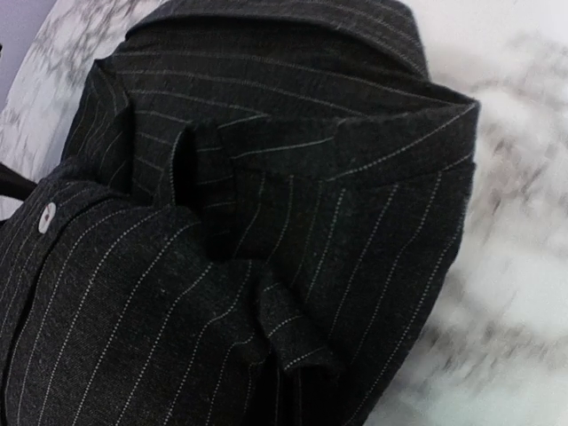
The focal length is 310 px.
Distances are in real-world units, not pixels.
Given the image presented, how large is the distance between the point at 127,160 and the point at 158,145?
0.023 m

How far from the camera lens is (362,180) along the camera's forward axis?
0.317ft

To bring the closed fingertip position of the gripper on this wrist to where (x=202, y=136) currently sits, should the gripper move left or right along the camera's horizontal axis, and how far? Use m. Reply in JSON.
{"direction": "left", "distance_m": 0.032}

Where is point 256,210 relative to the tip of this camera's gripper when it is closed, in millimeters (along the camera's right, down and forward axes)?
(-9, -52, 21)

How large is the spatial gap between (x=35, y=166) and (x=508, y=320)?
348 millimetres

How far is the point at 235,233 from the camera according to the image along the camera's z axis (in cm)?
11.7

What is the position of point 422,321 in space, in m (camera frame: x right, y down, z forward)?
(0.045, 0.034, 0.083)

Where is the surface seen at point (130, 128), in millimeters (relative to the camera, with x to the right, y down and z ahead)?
(-80, -45, 151)

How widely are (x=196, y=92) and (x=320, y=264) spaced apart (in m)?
0.097

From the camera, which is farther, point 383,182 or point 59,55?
point 59,55

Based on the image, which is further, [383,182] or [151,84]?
[151,84]

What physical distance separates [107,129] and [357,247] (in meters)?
0.146

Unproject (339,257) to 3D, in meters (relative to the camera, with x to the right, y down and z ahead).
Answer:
(0.020, 0.015, 0.095)

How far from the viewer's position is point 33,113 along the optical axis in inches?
10.17

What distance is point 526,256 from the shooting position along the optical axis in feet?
0.248

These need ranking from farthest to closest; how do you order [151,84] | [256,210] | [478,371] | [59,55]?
[59,55]
[151,84]
[256,210]
[478,371]

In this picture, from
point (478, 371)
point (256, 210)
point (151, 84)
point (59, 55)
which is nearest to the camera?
point (478, 371)

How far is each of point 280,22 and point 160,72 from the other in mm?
73

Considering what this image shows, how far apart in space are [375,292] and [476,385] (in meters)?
0.051

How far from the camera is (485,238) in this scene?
0.083 meters

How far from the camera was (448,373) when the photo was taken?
80mm

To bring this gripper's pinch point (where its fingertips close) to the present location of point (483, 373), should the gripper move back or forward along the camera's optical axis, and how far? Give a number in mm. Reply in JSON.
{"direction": "back", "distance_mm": 19}

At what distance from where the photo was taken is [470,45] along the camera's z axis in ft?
0.298

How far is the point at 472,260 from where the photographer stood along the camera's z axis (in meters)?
0.084

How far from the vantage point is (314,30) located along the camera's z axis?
11.0 centimetres

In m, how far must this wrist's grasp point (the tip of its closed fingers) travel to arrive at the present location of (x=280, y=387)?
0.019
